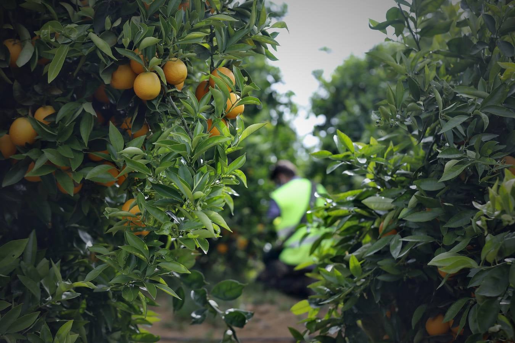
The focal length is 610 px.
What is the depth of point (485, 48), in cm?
170.3
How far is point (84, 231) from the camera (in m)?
1.765
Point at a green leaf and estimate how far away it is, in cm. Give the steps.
Location: (57, 62)
Edges: (48, 82), (65, 44)
Apparent span = sqrt((65 - 48)^2 + (82 - 44)^2) = 42 px
True span: about 9.6 cm
Distance from the camera = focal length * true span / apparent span = 610 * 9.6 / 42 = 139.4 cm
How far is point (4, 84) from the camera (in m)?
1.555
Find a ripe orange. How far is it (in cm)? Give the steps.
Location: (134, 219)
Edges: (126, 200), (144, 235)
Apparent span = sqrt((144 - 126)^2 + (235 - 200)^2) = 39 px
True span: about 9.5 cm
Distance from the camera = focal length * true span / apparent span = 610 * 9.5 / 39 = 148.6 cm
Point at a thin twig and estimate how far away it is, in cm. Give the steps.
Location: (409, 26)
Edges: (398, 4), (419, 50)
Apparent span = sqrt((419 - 398)^2 + (50 - 4)^2) = 51 px
True span: about 15.0 cm
Distance from the camera = focal length * true span / apparent span = 610 * 15.0 / 51 = 179.4 cm
